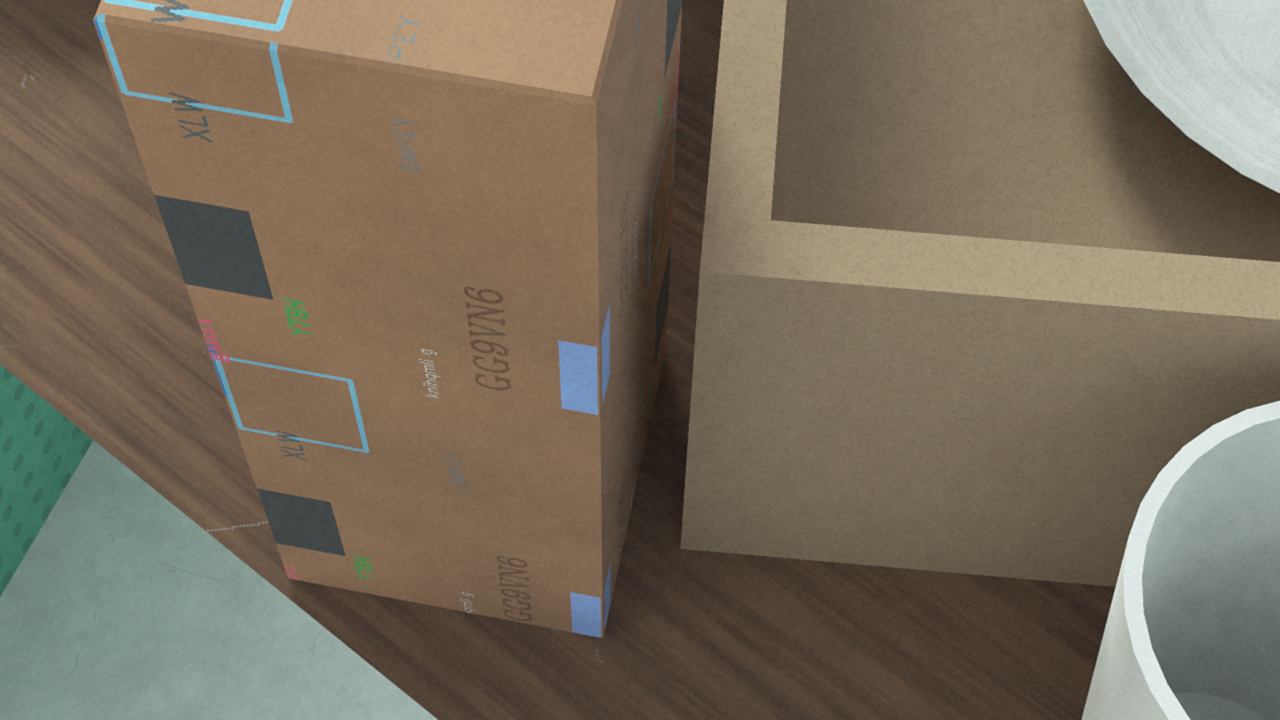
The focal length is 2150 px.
- Let me know the depth of the box at pixel (423, 274). Use a full sentence.
- From the viewpoint of this photo, the box at pixel (423, 274) is 336 millimetres away.
- which one closer to camera, the spot at (727, 456) or the spot at (1210, 259)? Use a full sentence.
- Of the spot at (727, 456) and the spot at (1210, 259), the one in front from the camera's view is the spot at (1210, 259).
- Looking at this photo, is the spot at (841, 609) farther from the camera than the spot at (1143, 354)?
- yes
